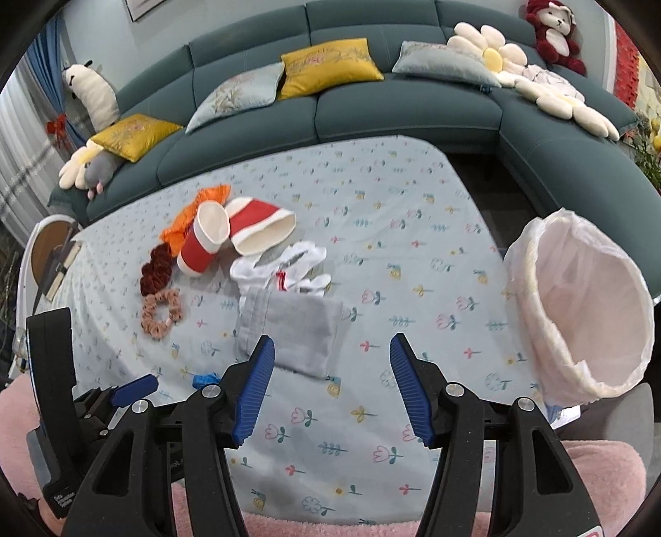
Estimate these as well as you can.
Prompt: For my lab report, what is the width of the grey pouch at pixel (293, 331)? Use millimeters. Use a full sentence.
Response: The true width of the grey pouch at pixel (293, 331) is 95 mm.

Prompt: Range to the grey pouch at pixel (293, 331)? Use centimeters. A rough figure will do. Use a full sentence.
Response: Relative to the camera, the grey pouch at pixel (293, 331) sits at a depth of 24 cm.

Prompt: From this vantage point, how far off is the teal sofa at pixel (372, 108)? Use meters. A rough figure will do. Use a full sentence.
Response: Measured from the camera, the teal sofa at pixel (372, 108) is 0.71 m away.

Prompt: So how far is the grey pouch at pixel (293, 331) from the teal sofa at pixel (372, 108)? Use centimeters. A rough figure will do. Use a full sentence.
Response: The estimated distance from the teal sofa at pixel (372, 108) to the grey pouch at pixel (293, 331) is 79 cm.

